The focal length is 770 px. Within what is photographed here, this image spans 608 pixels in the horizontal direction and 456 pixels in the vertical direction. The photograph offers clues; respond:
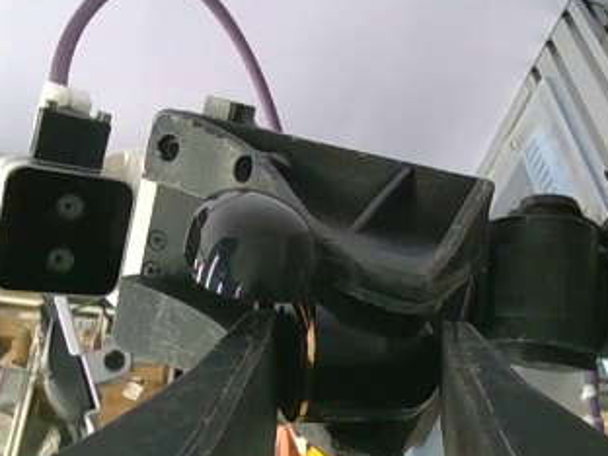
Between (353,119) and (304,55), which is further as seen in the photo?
(353,119)

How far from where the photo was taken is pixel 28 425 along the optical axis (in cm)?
386.9

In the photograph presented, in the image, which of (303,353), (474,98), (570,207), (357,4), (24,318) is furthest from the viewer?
(24,318)

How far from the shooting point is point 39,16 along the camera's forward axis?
63.6cm

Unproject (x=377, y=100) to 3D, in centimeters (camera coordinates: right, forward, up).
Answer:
(6.9, 71.1, 11.9)

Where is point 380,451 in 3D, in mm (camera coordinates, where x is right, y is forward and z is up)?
(16, 154, -46)

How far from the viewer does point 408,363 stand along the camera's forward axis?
155mm

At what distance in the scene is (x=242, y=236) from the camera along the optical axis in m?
0.156

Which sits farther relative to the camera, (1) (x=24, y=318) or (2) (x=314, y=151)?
(1) (x=24, y=318)

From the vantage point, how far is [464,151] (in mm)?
757

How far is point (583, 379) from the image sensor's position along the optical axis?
0.525m

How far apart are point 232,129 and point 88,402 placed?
0.493 metres

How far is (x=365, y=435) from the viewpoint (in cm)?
15.4

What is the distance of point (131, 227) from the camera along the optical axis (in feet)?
0.879

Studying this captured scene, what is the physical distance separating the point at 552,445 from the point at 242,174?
14.7cm

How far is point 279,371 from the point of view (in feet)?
0.463

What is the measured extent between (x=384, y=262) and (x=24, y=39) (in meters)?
0.570

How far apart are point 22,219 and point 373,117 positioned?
503mm

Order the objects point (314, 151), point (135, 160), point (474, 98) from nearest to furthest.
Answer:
point (314, 151) → point (135, 160) → point (474, 98)

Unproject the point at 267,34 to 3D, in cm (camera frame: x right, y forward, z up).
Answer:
(-3.0, 65.7, 16.5)

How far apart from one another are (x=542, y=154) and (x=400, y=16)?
0.170 m

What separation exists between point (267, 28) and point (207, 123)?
17.67 inches

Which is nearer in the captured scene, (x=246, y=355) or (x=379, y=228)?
(x=246, y=355)
